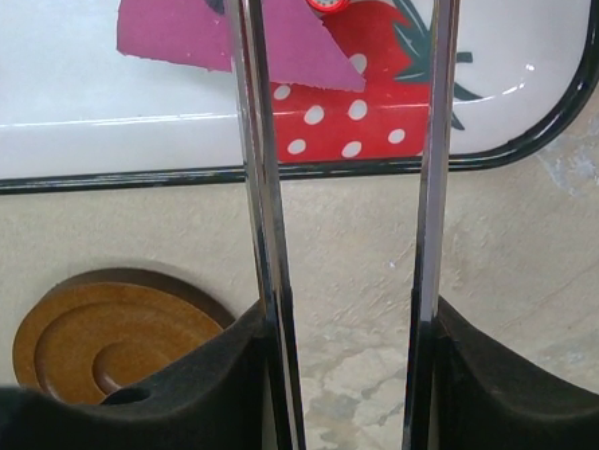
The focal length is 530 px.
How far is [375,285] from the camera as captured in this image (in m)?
0.238

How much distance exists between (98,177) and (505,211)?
0.533 ft

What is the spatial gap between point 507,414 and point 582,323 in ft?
0.718

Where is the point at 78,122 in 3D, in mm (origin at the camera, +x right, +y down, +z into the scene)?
(-83, -38, 209)

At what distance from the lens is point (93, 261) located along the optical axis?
0.240m

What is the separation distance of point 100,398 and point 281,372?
183mm

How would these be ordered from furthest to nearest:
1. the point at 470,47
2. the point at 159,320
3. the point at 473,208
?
the point at 159,320
the point at 473,208
the point at 470,47

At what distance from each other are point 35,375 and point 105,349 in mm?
36

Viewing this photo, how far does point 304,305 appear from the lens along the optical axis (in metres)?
0.245

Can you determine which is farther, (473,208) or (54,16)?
(473,208)

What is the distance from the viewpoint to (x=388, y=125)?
19.7 cm

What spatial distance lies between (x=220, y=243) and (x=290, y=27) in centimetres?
10.6

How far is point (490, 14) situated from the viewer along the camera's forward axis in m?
0.181

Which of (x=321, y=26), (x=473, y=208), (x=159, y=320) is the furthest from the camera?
(x=159, y=320)

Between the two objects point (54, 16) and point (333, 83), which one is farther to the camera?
point (54, 16)

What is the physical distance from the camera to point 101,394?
10.41 inches

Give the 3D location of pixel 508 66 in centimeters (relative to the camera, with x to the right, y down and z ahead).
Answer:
(7.7, -5.8, 18.8)

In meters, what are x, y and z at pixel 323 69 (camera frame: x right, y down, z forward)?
(0.007, -0.047, 0.161)

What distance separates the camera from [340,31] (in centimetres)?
18.8

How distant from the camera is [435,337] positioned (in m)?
0.101

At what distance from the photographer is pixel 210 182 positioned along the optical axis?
0.202m

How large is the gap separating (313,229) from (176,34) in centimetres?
10.3

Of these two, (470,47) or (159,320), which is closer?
(470,47)
